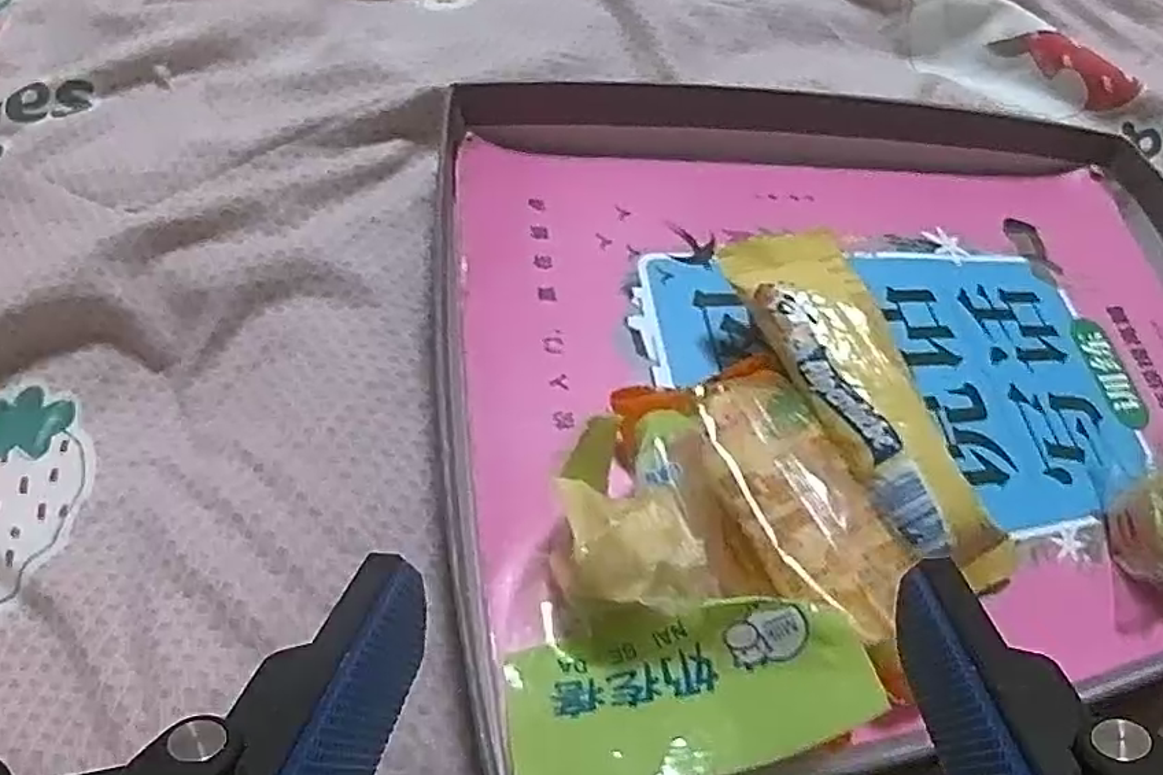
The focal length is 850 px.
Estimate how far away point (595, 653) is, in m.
0.185
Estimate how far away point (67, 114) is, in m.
0.243
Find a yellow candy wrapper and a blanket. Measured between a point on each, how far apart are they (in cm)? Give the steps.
Yellow candy wrapper: pixel (819, 316), depth: about 23.0 cm
Blanket: pixel (72, 173), depth: about 22.7 cm
Difference across the image: about 24.5 cm
Depth difference = 23.0 - 22.7 = 0.3 cm
Distance = sqrt(difference across the image^2 + depth difference^2) = sqrt(24.5^2 + 0.3^2) = 24.5 cm
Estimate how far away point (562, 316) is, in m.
0.251
